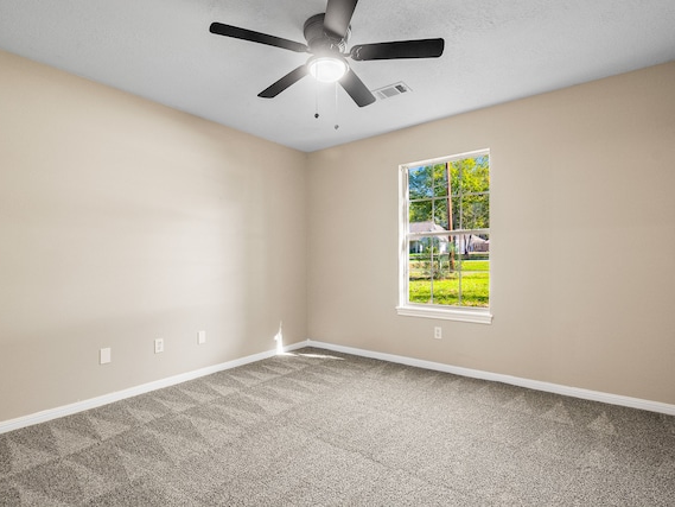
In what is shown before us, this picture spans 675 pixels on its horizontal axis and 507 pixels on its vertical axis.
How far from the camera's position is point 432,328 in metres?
3.92

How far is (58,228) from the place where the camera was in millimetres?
2674

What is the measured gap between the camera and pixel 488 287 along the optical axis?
3705mm

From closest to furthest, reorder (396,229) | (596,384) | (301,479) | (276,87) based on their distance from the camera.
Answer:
(301,479) < (276,87) < (596,384) < (396,229)

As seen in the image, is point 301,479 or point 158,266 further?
point 158,266

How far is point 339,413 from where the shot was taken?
278cm

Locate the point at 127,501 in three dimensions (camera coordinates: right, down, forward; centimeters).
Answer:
(-103, 122, 173)

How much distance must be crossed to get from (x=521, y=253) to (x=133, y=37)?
3.54 m

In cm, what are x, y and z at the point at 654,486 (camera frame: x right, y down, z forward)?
(165, 121, 194)

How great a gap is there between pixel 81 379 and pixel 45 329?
1.60 ft

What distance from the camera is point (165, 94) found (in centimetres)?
315

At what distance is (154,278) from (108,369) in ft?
2.78

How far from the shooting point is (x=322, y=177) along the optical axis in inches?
190

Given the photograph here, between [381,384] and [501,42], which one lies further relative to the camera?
[381,384]

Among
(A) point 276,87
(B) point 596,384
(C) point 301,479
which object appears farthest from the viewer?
(B) point 596,384

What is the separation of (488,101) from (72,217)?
373 centimetres

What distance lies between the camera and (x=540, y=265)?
331 cm

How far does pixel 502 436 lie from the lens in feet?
8.03

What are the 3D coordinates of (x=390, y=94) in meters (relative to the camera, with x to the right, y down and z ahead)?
(0.47, -1.42, 3.23)

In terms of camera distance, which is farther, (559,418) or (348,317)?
(348,317)

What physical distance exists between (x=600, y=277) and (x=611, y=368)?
2.41 feet

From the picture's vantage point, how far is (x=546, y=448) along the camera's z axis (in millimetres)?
2303

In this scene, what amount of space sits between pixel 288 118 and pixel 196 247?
1649 mm
